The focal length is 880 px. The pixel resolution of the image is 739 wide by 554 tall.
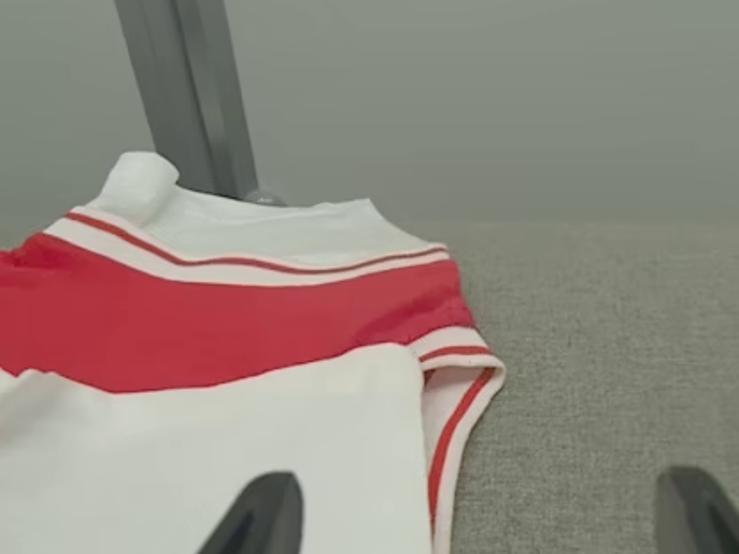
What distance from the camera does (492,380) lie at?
26.7cm

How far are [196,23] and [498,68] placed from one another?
212mm

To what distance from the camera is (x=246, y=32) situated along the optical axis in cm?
65.6

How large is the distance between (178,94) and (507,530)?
0.540 m

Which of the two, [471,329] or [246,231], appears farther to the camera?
[246,231]

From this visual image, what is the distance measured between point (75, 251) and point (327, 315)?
4.12 inches

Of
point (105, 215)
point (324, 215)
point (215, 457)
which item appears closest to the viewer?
point (215, 457)

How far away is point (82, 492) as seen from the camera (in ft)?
0.696

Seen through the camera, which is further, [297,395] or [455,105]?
[455,105]

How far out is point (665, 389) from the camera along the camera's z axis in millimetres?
262

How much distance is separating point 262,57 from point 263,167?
0.085 metres

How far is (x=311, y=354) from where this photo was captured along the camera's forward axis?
0.921 ft

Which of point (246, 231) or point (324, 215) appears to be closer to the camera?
point (246, 231)

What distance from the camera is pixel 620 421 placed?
24.8 cm

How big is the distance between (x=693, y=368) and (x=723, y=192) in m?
0.408

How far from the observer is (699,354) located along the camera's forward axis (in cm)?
27.8

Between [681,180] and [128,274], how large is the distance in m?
0.444

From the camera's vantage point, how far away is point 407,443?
8.86 inches

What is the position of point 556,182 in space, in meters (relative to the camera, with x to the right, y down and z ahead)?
(0.140, -0.070, 0.663)

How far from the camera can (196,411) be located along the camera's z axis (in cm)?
25.0

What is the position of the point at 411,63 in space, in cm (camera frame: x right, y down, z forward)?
(3.0, -14.6, 64.1)

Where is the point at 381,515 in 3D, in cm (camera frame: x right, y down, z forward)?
(0.2, 5.7, 20.5)

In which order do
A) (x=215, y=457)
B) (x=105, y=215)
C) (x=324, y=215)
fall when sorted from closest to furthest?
(x=215, y=457)
(x=105, y=215)
(x=324, y=215)
